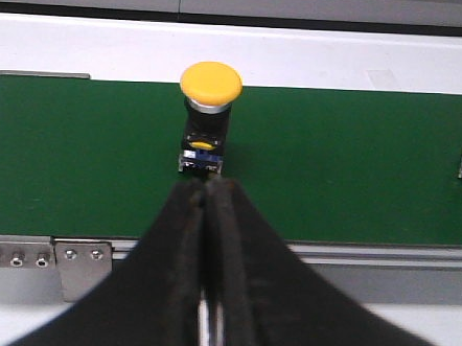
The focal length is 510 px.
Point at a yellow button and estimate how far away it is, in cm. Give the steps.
Location: (208, 83)
Endpoints: (181, 83), (240, 83)
Apparent size = 240 - 181 = 59 px
Actual size: about 3.7 cm
Depth = focal length * actual size / apparent size = 510 * 3.7 / 59 = 32.0 cm
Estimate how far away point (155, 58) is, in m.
0.56
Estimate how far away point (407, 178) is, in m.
0.36
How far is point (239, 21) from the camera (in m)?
0.62
